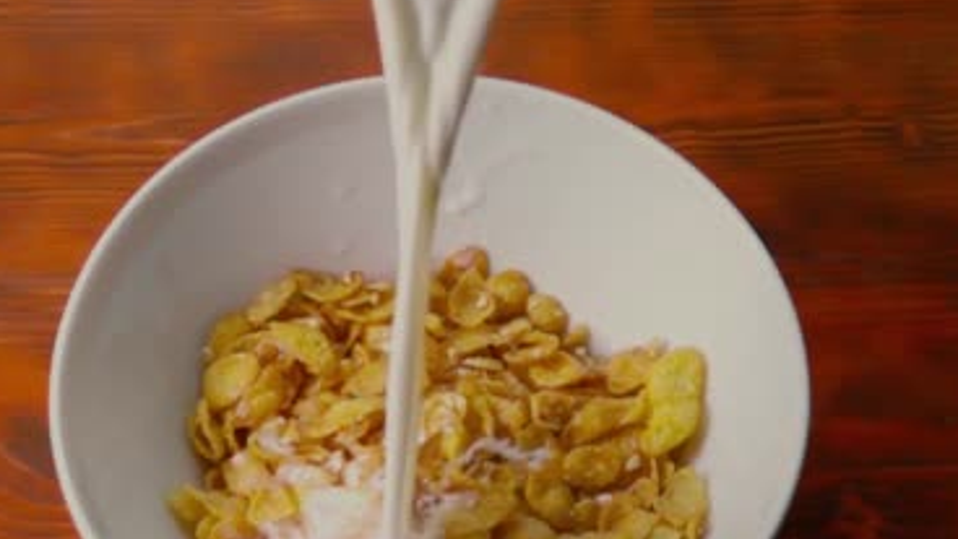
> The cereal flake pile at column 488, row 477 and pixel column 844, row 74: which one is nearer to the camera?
The cereal flake pile at column 488, row 477
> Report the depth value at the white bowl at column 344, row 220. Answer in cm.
50.5cm
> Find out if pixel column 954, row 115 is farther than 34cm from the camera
Yes
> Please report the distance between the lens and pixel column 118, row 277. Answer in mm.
468mm
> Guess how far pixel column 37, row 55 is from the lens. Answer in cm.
57.2cm
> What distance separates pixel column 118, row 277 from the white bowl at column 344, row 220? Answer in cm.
6.1cm
